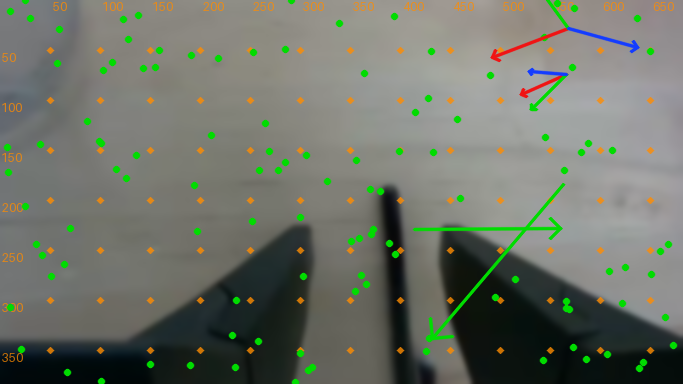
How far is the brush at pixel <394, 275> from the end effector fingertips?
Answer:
9 mm.
